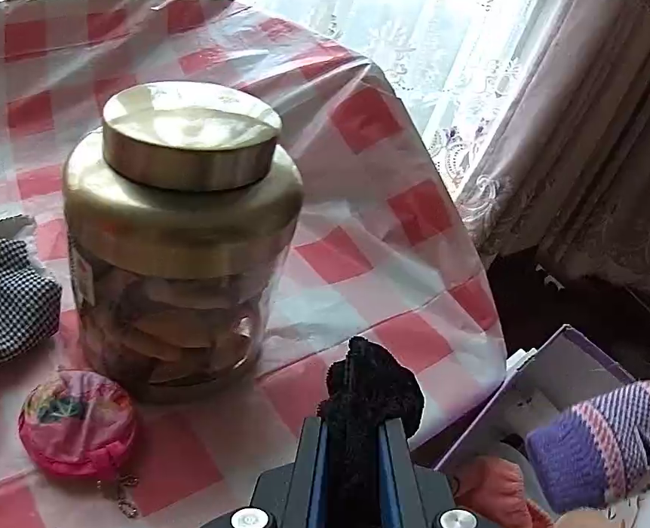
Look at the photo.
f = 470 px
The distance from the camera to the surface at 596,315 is 65.2 inches.
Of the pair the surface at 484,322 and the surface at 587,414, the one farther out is the surface at 484,322.
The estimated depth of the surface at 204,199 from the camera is 8.3 inches.
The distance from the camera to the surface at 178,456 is 10.0 inches.
